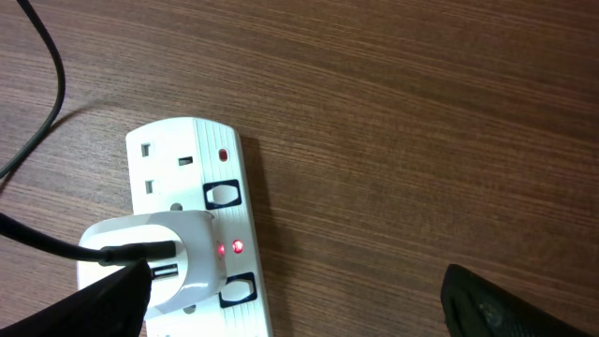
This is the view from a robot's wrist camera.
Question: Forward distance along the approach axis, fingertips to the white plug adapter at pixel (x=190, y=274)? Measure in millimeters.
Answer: 32 mm

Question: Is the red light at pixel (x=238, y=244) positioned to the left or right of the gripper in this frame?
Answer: Left

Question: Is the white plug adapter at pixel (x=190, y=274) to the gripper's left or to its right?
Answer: Left

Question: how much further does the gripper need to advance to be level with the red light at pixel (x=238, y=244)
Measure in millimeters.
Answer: 68 mm

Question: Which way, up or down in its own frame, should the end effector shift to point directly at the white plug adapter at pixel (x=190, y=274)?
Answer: Down

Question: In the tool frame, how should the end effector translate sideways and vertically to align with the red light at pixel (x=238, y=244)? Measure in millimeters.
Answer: 34 mm left, 41 mm down

